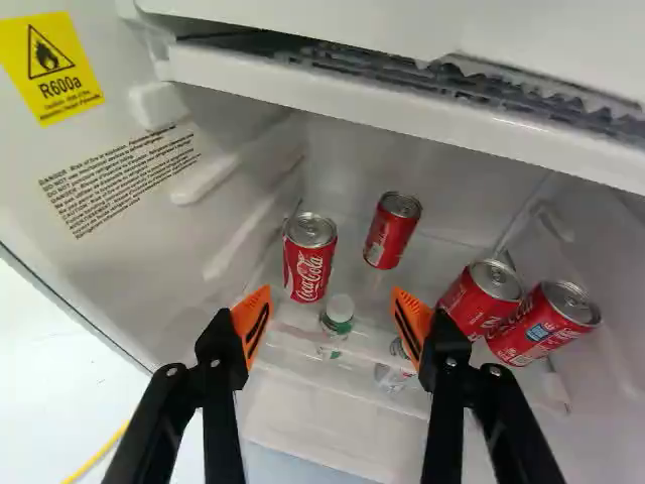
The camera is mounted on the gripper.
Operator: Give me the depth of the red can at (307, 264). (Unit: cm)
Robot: 25.0 centimeters.
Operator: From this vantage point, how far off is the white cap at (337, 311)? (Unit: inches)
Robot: 13.6 inches.
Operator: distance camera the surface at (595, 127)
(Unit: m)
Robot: 0.100 meters.
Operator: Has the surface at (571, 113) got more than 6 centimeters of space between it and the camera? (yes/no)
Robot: Yes.
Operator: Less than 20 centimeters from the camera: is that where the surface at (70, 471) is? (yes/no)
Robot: No.
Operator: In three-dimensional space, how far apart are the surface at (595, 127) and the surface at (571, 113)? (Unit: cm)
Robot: 1.1 centimeters.
